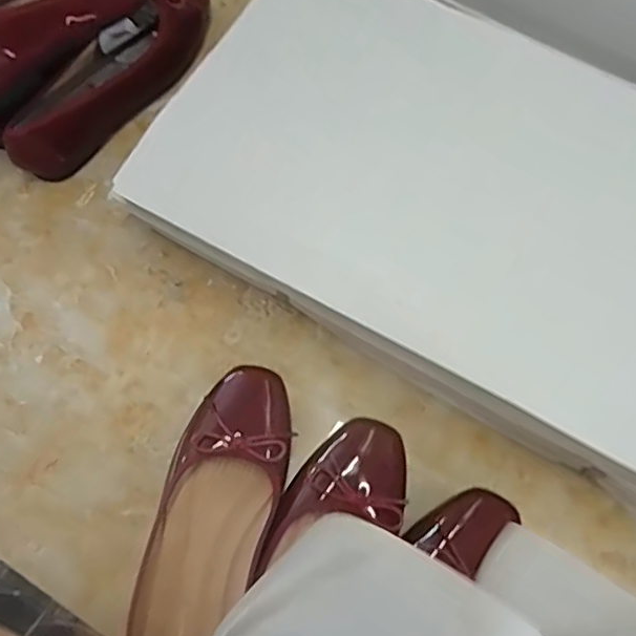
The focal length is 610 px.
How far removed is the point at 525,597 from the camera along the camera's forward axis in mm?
363

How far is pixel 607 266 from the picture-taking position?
48.3 centimetres

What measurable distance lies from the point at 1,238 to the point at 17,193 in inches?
1.84

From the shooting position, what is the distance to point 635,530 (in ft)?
1.485

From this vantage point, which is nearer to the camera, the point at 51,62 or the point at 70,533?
the point at 70,533

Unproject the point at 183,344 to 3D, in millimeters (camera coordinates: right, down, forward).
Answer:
(-109, 23, 481)

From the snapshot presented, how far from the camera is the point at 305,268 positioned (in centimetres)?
52.1

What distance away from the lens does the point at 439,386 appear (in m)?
0.488

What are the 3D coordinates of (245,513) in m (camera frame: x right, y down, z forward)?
(-0.053, 0.142, 0.422)

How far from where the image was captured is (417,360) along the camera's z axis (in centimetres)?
50.0

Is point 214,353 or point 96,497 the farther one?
point 214,353

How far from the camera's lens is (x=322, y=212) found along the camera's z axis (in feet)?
1.693

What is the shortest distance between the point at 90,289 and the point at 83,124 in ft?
0.470

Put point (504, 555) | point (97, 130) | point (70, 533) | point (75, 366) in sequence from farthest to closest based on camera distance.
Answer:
point (97, 130) > point (75, 366) > point (70, 533) > point (504, 555)

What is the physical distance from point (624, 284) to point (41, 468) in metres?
0.462

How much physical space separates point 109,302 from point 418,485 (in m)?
0.285

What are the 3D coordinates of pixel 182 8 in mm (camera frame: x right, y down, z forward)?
(-118, -262, 540)

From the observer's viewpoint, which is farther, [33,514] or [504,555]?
[33,514]

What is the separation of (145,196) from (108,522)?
0.247 meters

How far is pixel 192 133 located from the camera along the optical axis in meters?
0.468

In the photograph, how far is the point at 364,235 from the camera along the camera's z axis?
1.707 feet

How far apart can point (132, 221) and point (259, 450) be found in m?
0.235

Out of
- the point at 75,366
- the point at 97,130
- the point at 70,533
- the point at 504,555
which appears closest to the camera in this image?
the point at 504,555
